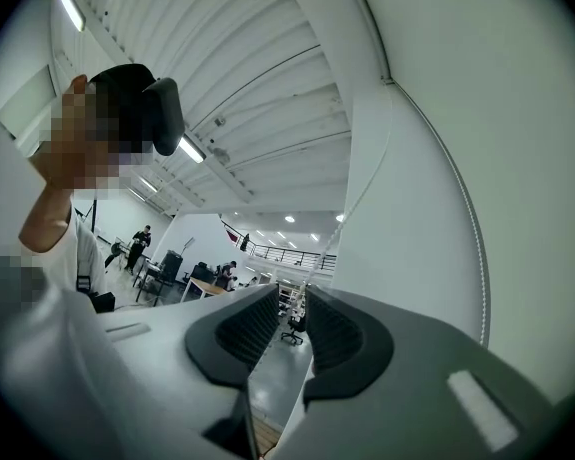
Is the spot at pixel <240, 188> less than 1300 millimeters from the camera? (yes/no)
No
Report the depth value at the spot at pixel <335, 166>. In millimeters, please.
Roughly 1439 millimeters from the viewpoint.
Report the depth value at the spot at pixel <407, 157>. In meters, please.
It's roughly 0.228 meters from the lens.
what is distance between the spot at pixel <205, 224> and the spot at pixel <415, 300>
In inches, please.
I get 183.3 inches.
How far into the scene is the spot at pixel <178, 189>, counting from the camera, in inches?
Roughly 114.0 inches from the viewpoint.
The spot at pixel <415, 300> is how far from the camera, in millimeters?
About 140 millimeters.
